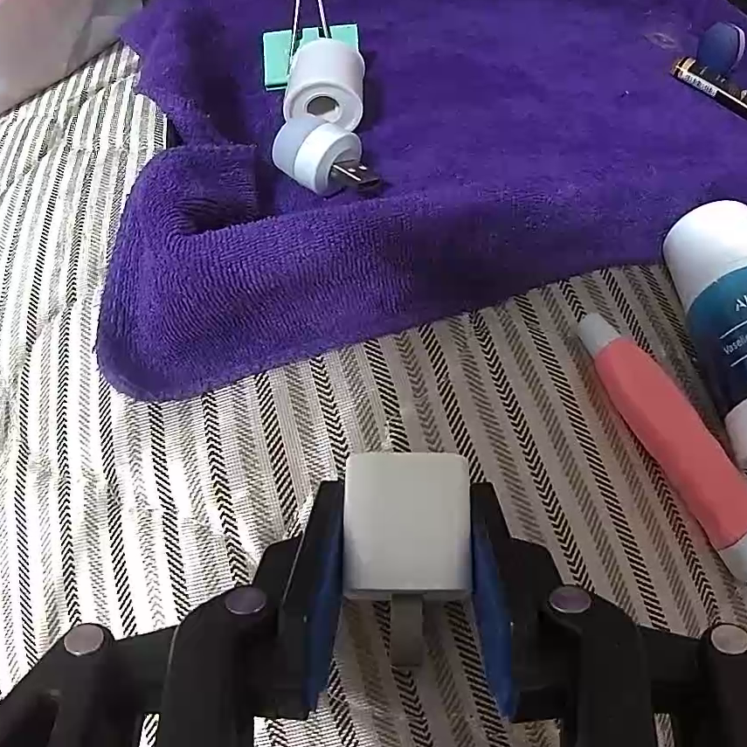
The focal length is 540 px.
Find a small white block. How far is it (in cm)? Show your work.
Pixel: (405, 502)
Edge pixels: (407, 453), (407, 592)
Size in the image = 592 - 453 = 139 px
Real size ≈ 2.8 cm
Depth = focal length × real size / size in the image = 540 × 2.8 / 139 = 10.9 cm
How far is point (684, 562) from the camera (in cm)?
11.9
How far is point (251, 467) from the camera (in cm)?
13.1
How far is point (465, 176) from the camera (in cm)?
17.9
